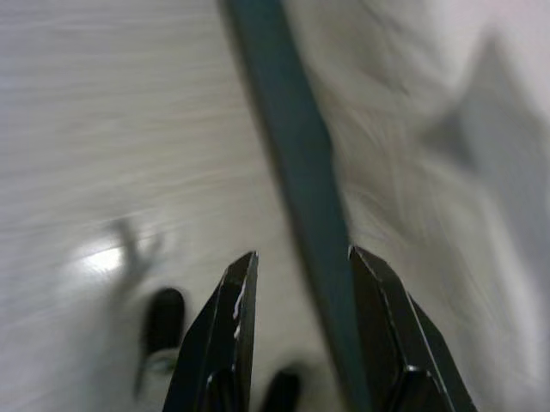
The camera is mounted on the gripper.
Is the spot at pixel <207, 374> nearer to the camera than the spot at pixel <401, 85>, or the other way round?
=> The spot at pixel <207, 374>
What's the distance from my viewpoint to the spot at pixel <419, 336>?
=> 2.9 in
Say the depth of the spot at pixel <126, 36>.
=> 32.4 in
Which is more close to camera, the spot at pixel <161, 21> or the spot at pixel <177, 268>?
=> The spot at pixel <177, 268>
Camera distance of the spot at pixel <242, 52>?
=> 33.9 in
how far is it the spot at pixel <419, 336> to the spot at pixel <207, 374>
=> 1.7 in
